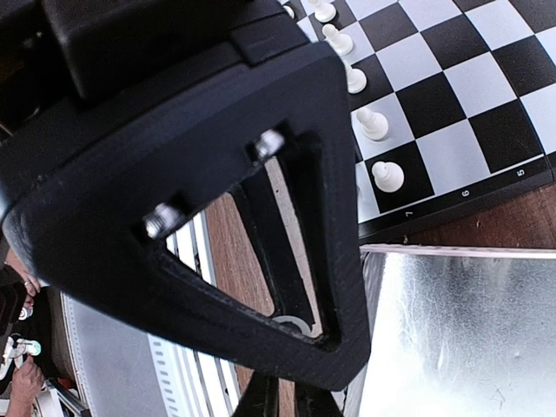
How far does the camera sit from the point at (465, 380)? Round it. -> That's 5 in.
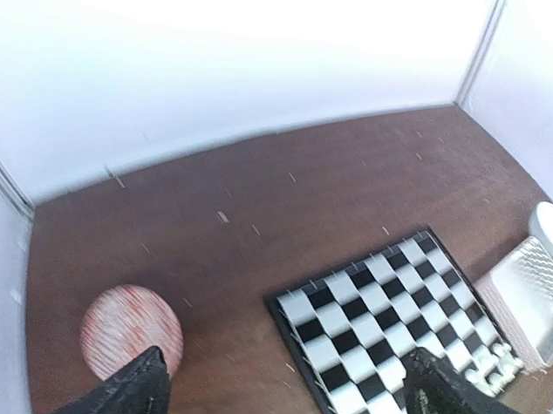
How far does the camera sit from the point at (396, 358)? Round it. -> That's 12 in.
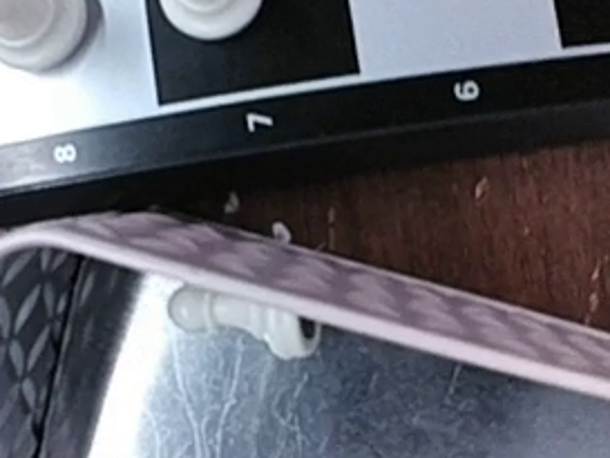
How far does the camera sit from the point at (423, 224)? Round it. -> That's 5 in.
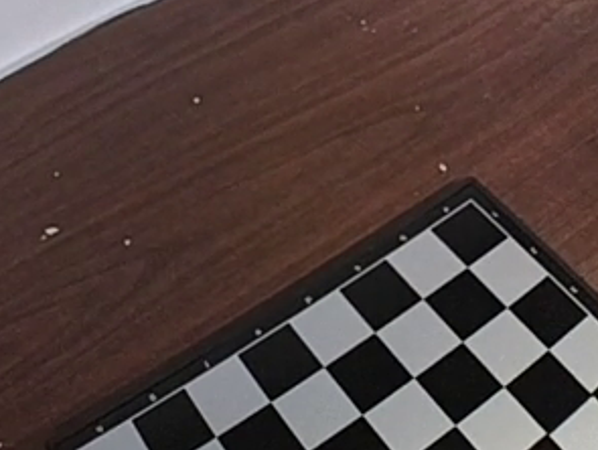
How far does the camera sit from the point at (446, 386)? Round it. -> That's 13 in.
